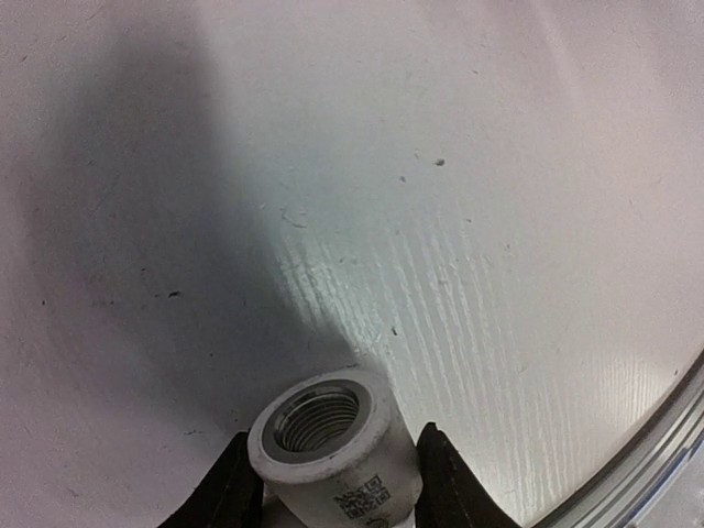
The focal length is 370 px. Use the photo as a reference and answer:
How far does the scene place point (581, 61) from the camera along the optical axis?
12.2 centimetres

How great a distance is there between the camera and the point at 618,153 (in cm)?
13.2

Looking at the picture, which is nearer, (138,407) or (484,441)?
(138,407)

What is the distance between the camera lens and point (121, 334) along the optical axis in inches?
3.46

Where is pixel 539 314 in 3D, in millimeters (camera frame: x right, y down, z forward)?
(73, 21, 125)

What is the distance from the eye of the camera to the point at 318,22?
0.304ft

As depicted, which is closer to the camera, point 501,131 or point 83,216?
point 83,216

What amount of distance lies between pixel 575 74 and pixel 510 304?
0.099 meters

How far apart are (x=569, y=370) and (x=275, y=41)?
164mm

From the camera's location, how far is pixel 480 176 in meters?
0.112

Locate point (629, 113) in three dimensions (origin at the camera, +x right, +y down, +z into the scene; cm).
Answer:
(13.7, -6.8, 13.3)

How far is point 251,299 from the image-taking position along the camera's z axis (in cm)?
9.7

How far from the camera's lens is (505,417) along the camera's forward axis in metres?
0.127

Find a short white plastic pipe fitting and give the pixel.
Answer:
(331,441)

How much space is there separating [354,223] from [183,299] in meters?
0.050

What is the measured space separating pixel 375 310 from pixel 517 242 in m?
0.056

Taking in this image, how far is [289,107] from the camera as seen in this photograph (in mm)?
94

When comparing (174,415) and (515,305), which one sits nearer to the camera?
(174,415)
